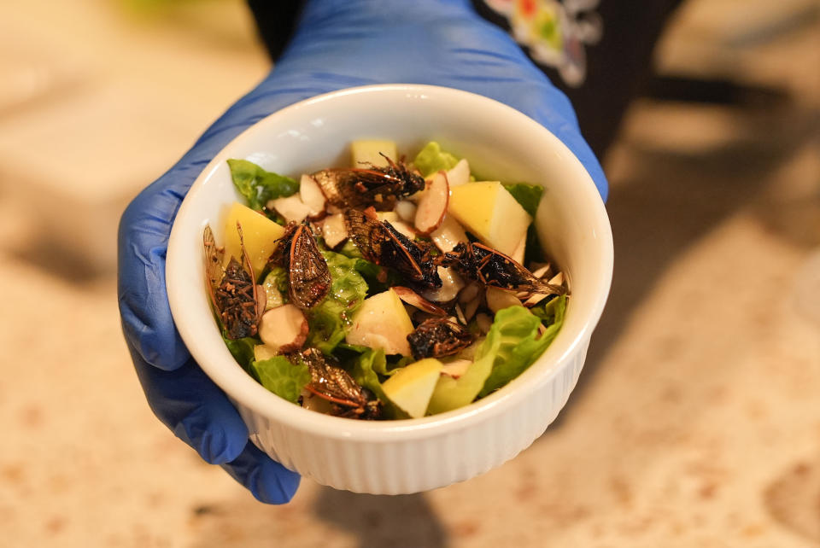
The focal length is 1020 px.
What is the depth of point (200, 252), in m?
0.252
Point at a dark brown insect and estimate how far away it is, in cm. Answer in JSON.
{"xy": [495, 270], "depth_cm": 24.8}
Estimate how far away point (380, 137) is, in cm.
28.2
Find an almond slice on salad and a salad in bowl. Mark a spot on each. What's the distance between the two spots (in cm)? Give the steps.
Almond slice on salad: pixel (433, 204), depth: about 26.2 cm
Salad in bowl: pixel (383, 282), depth: about 25.7 cm
Gap in the image plane: about 2.4 cm
Depth gap = 26.2 - 25.7 = 0.5 cm
Distance = sqrt(gap in the image plane^2 + depth gap^2) = sqrt(2.4^2 + 0.5^2) = 2.5 cm
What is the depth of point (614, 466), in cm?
34.7
